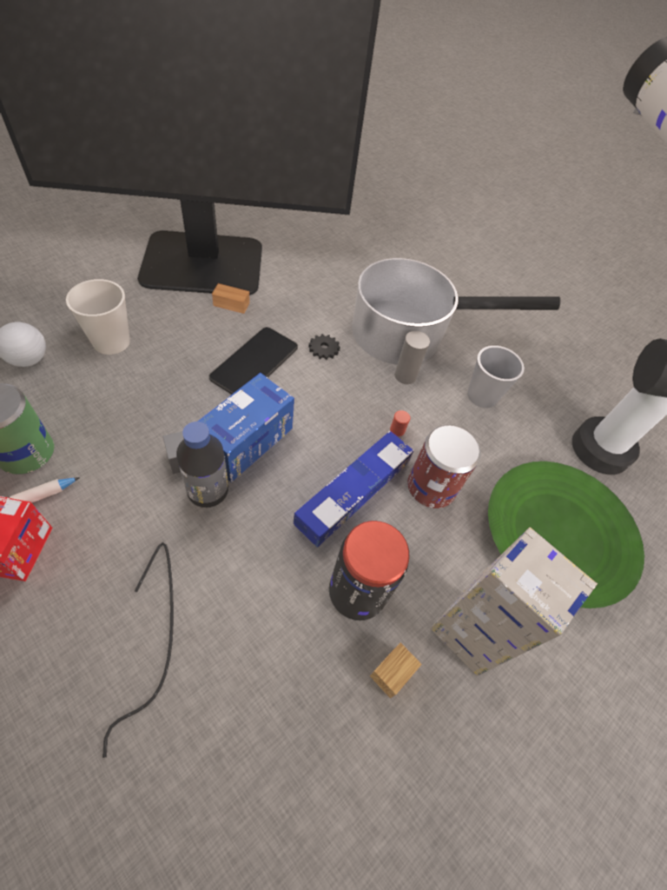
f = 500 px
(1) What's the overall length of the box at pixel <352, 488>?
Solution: Approx. 20.2 cm
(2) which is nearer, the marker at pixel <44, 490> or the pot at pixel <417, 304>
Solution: The marker
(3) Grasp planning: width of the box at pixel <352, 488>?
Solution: Approx. 5.3 cm
